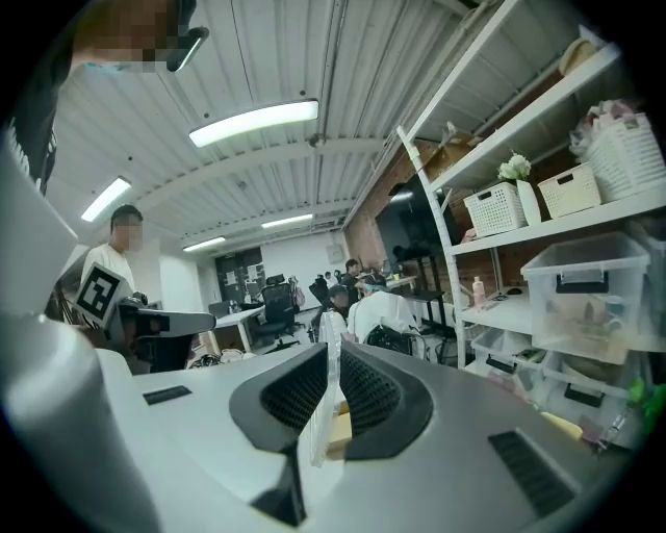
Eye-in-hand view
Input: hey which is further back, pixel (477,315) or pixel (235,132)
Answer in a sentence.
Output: The farther one is pixel (235,132).
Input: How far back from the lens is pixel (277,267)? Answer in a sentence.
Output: I'd say 446 cm.
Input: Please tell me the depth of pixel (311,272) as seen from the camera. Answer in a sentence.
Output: It's 452 cm away.
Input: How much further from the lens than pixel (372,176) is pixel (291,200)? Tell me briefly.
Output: About 89 cm.
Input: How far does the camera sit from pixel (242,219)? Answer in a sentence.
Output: It's 354 cm away.
